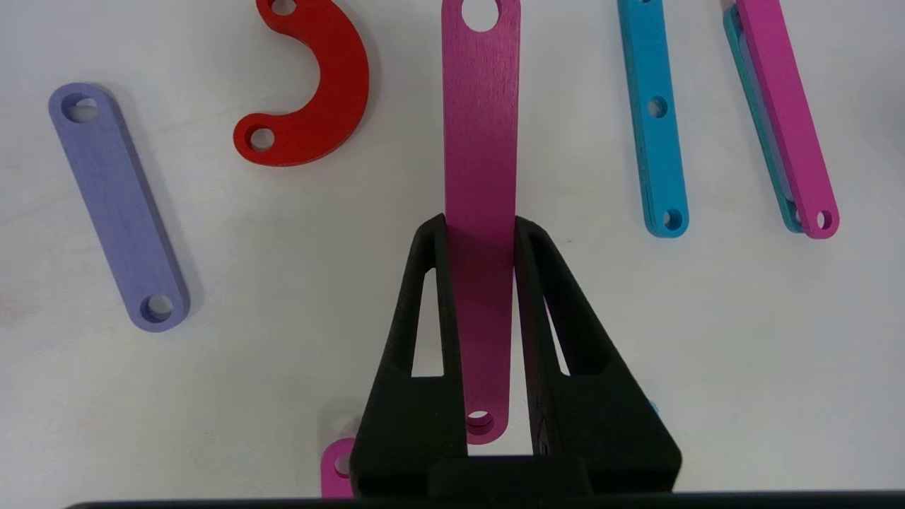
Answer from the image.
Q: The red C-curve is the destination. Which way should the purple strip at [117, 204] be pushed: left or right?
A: right
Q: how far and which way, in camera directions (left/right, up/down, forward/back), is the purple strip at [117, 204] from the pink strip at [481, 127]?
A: left: 4.8 in, down: 0.6 in, forward: 1.6 in
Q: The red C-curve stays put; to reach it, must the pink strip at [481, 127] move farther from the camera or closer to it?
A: farther
